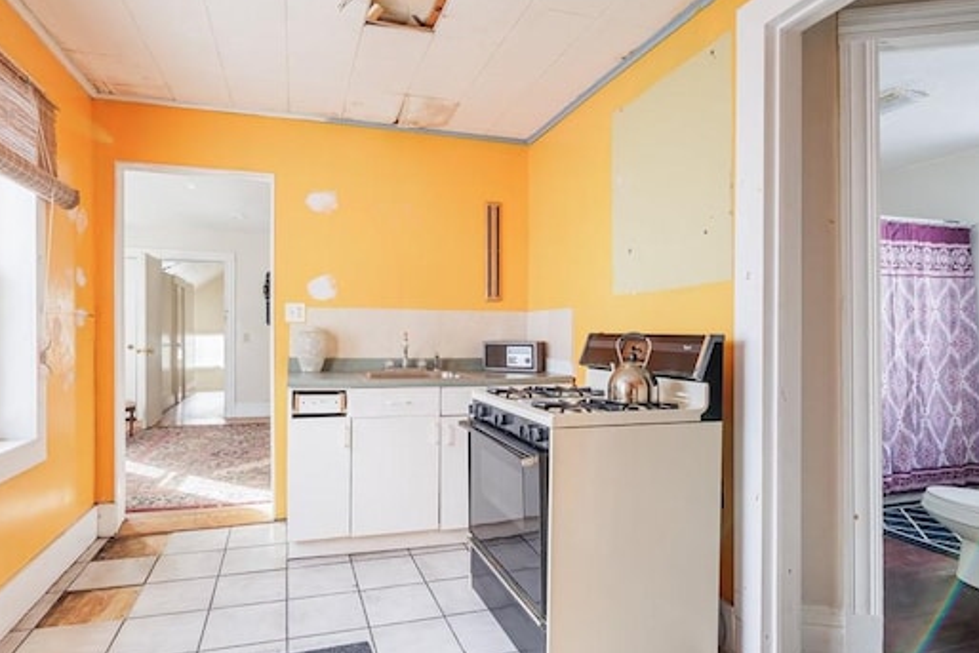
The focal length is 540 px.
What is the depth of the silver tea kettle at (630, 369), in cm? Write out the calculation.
Endpoints: (637, 334), (627, 404)
Real size ≈ 24.6 cm
Size in the image = √((637 - 627)² + (404 - 334)²) = 71 px
Depth = focal length × real size / size in the image = 540 × 24.6 / 71 = 187.1 cm
